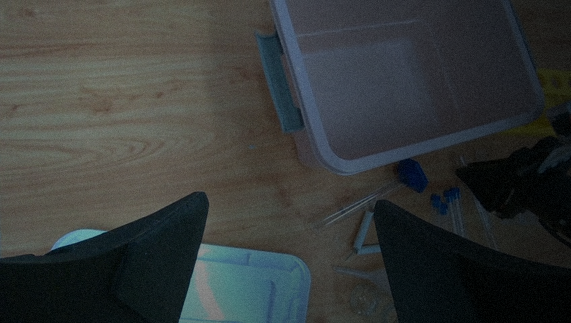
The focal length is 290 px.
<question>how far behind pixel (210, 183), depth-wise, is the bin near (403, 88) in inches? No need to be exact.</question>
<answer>3 inches</answer>
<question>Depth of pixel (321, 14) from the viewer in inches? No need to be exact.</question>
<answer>14 inches</answer>
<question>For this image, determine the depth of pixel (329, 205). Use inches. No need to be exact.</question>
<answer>16 inches</answer>
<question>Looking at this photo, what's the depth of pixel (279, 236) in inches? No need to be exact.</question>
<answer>15 inches</answer>
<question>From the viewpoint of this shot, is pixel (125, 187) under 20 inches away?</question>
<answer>yes</answer>
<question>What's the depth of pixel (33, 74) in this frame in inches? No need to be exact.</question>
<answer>14 inches</answer>
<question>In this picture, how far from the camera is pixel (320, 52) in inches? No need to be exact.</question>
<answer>17 inches</answer>
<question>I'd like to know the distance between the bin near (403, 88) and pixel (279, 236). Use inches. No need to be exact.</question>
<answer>12 inches</answer>
